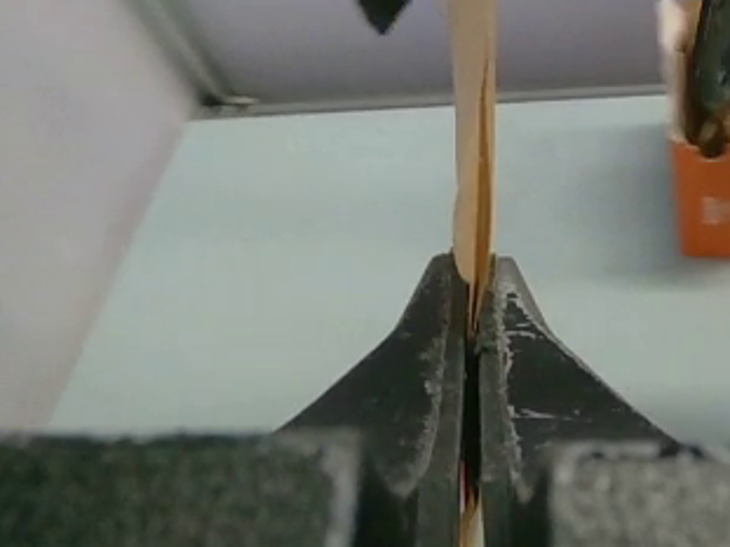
What distance separates point (447, 153) from the camera? Measure in mm. Just the number. 767
Camera-to-point (118, 83) range? Measure in mm. Just the number. 831
How far does point (470, 264) lie from the point of view of this shot? Measure in mm. Just the number. 131
How far is point (10, 172) from where the picture was taken? Measure in mm. Just the number. 725
Taking 1000 millimeters as the threshold, is point (447, 73) beyond it from the camera? no
Is the camera more than 200 millimeters away from point (681, 123)? yes
